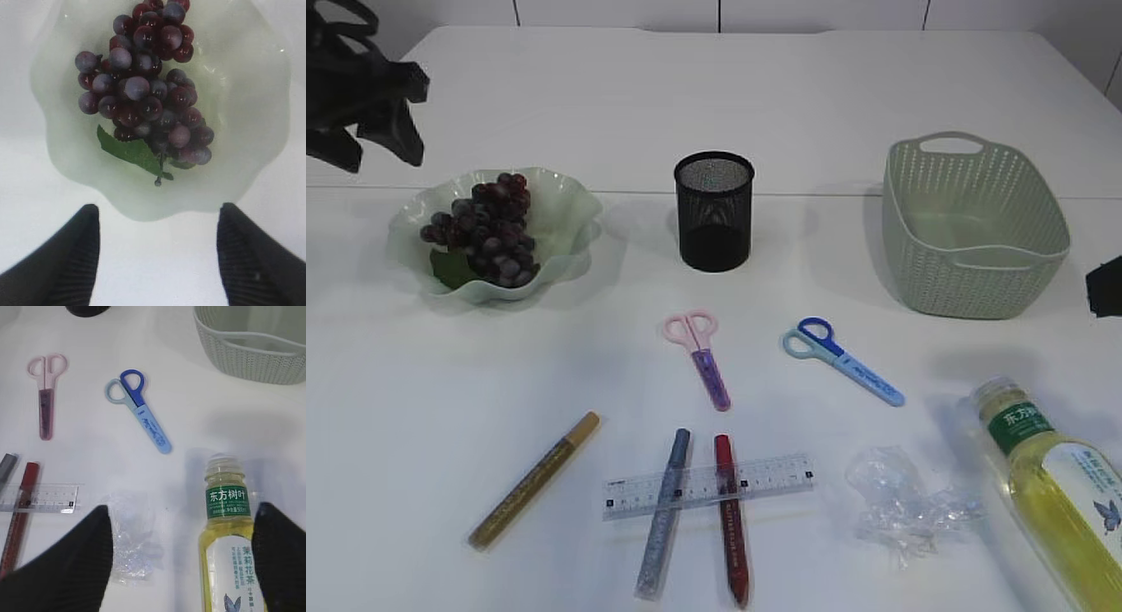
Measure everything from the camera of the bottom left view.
<question>Fingertips: closer than 0.1 meters to the green woven basket at 271,338? Yes or no?</question>
<answer>No</answer>
<question>how much sideways and how much vertical for the gripper to target the crumpled plastic sheet at 132,542
[meters]</question>
<answer>Left 0.049 meters / down 0.158 meters</answer>
<question>By how much should the gripper move forward to bring its tips level with the crumpled plastic sheet at 132,542? [meters]</question>
<answer>0.163 meters</answer>
